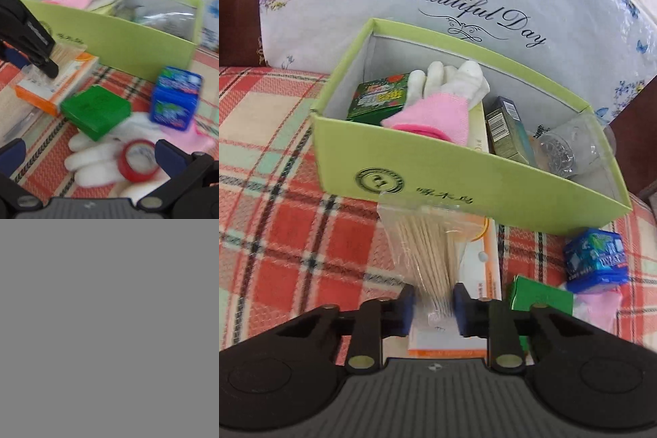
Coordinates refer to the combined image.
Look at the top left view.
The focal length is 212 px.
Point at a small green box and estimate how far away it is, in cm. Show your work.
Location: (96, 108)
Endpoints: (74, 125), (115, 94)
Span in the image = √((115 - 74)² + (125 - 94)²) = 51 px
True span ≈ 6.1 cm
Depth = focal length × true span / span in the image = 212 × 6.1 / 51 = 25.4 cm
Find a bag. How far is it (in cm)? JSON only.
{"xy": [66, 52], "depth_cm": 30.2}
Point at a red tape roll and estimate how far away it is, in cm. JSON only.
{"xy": [138, 161], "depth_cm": 20.7}
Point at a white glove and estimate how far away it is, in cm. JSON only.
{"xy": [96, 161], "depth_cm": 21.9}
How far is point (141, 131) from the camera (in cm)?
24.6
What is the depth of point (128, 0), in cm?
38.2
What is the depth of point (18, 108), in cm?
27.4
